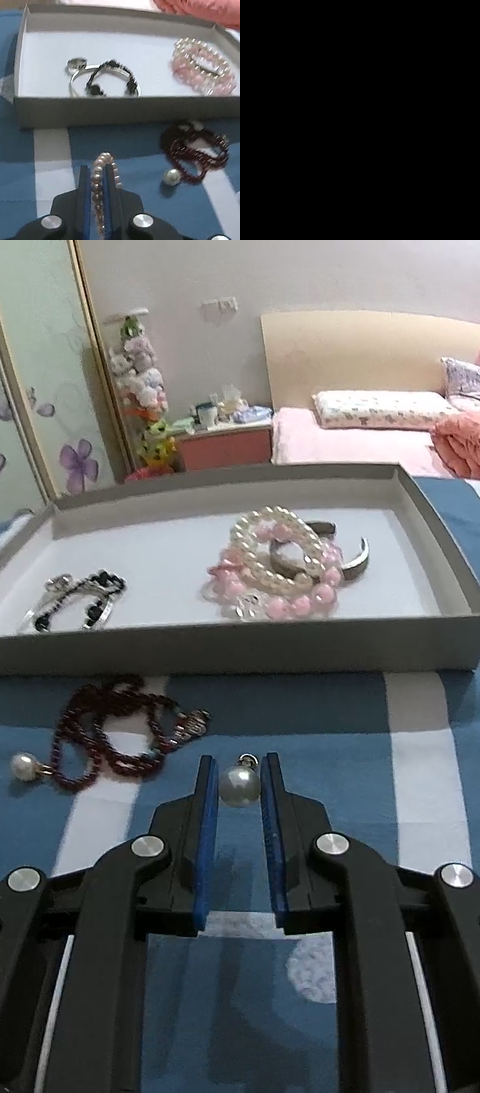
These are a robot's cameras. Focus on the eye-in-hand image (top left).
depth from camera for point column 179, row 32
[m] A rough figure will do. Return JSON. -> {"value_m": 0.39}
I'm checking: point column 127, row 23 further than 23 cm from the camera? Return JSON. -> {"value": true}
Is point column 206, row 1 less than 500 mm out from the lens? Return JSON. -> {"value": false}
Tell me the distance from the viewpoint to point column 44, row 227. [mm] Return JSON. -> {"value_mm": 70}
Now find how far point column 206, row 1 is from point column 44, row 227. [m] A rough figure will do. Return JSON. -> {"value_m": 1.35}
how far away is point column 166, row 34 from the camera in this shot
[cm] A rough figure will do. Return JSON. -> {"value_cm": 38}
